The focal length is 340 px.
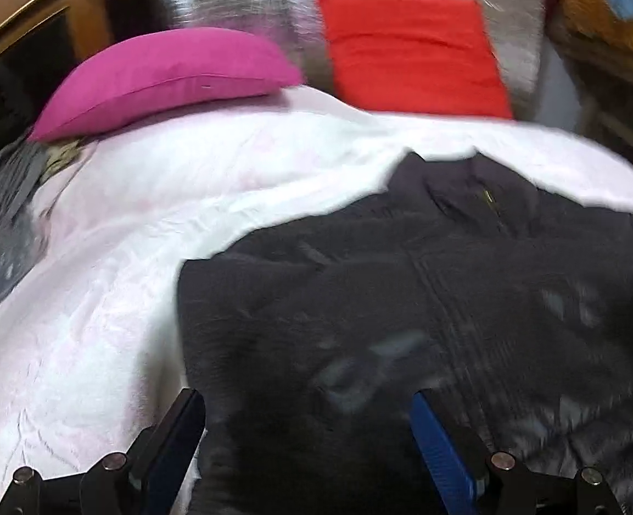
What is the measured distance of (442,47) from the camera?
593mm

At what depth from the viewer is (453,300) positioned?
7.74 inches

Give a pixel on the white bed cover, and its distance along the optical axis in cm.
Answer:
[99,279], 29.3 cm

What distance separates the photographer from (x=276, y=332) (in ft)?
0.58

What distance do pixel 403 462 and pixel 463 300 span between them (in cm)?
11.0

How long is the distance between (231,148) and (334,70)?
1.206ft

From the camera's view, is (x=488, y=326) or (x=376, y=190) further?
(x=376, y=190)

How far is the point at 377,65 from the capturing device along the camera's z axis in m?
0.60

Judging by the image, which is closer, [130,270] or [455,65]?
[130,270]

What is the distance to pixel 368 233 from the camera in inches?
9.98

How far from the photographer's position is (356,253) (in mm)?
237

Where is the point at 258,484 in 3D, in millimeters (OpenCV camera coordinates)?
(-24, 94, 117)

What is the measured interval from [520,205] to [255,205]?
0.902ft

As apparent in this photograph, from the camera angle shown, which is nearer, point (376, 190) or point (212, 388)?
point (212, 388)

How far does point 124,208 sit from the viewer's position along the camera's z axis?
0.41 m

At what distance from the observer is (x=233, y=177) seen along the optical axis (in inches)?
16.14

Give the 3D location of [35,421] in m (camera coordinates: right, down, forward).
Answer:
(-0.222, 0.119, 0.171)

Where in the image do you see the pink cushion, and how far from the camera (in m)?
(164,81), 0.358 m

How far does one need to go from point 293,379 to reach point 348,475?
0.179 feet
